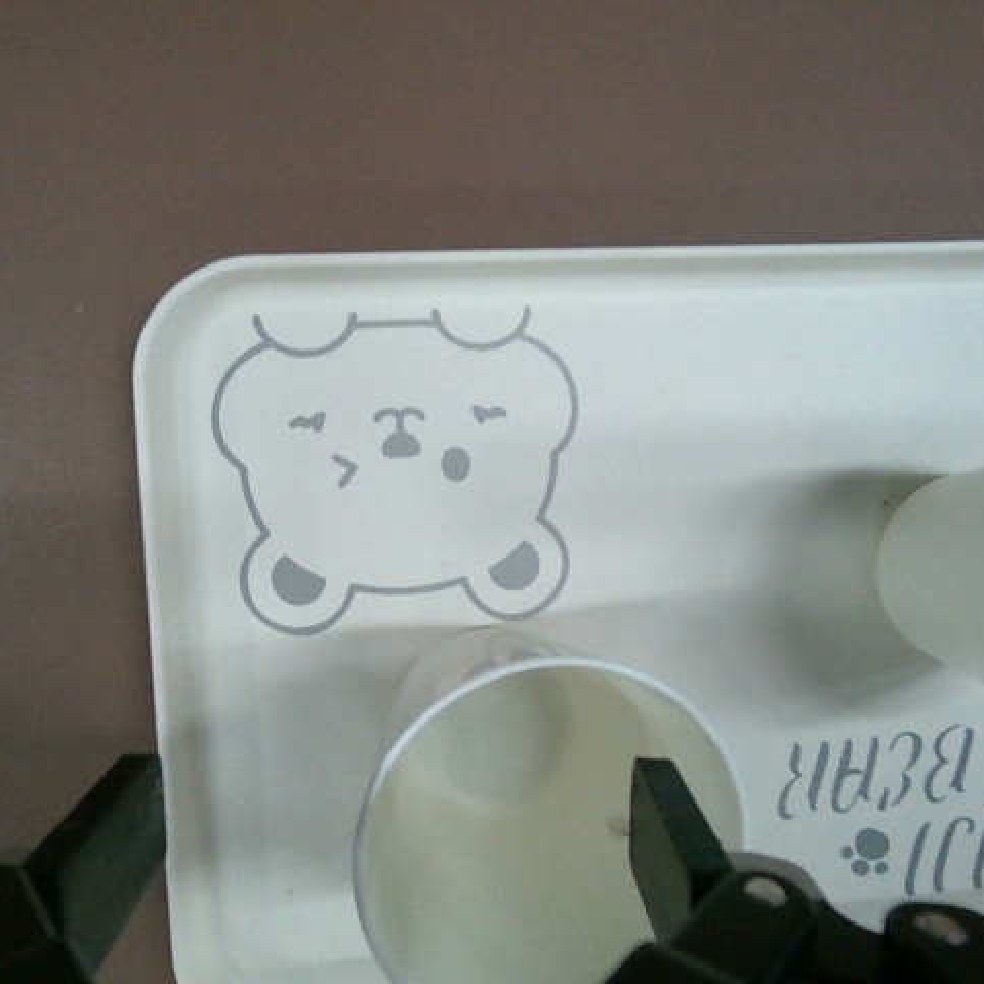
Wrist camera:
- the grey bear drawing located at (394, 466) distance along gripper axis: 6.9 centimeters
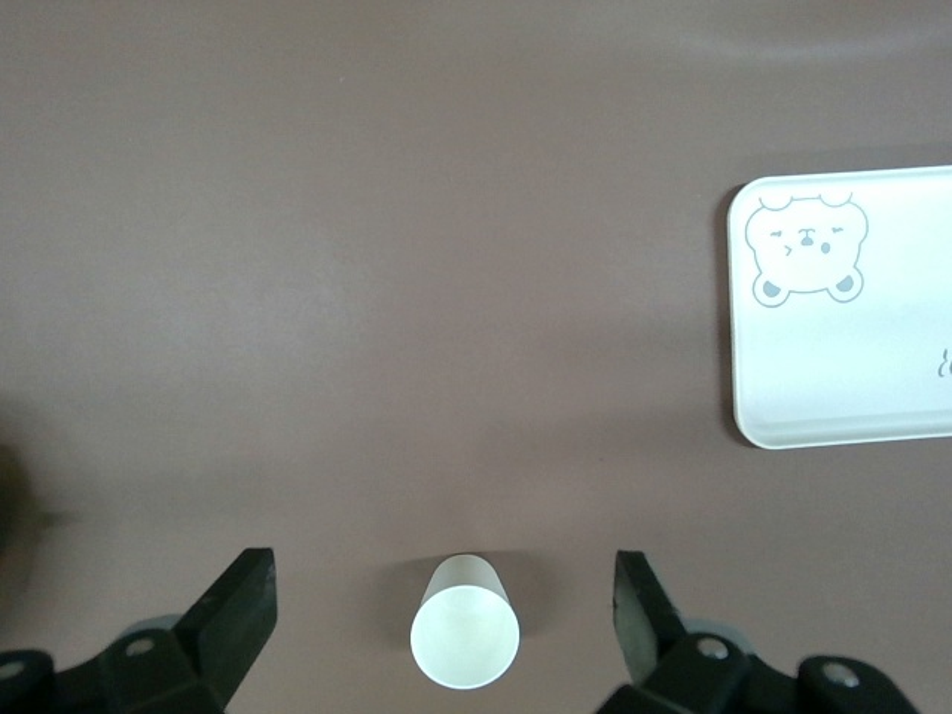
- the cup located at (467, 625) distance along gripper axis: 23.7 centimeters
